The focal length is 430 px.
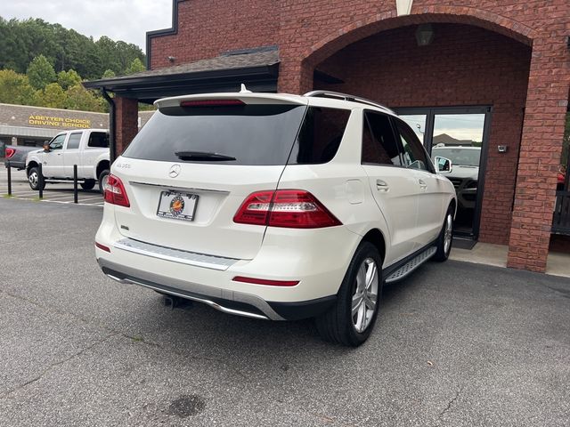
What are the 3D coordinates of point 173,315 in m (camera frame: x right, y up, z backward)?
(-0.98, -0.89, -3.79)

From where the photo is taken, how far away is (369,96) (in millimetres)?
8984

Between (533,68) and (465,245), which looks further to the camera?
(465,245)

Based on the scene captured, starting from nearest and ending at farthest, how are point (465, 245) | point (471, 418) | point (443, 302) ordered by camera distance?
point (471, 418) < point (443, 302) < point (465, 245)

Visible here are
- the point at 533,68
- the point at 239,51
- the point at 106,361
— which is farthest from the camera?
the point at 239,51

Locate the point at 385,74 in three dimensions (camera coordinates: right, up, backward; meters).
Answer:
(2.02, 2.82, -8.79)

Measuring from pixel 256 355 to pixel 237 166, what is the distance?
53.8 inches

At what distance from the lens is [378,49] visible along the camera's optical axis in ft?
28.9

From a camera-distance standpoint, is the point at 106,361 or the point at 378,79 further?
the point at 378,79

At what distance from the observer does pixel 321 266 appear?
2.65m

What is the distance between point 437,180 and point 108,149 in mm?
11063

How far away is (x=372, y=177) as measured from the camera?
331 centimetres

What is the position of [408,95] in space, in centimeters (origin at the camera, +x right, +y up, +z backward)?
(244, 233, -860)

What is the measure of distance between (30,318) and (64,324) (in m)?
0.36

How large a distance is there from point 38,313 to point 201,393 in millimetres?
2021

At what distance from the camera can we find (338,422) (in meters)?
2.36

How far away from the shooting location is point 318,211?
264 centimetres

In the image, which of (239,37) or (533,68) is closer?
(533,68)

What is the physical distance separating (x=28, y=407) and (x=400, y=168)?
10.7ft

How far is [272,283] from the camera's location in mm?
2504

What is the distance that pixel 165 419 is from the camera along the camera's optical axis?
7.70 feet

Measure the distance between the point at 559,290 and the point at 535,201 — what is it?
1.29 metres

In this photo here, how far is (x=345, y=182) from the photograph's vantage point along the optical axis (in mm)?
2926
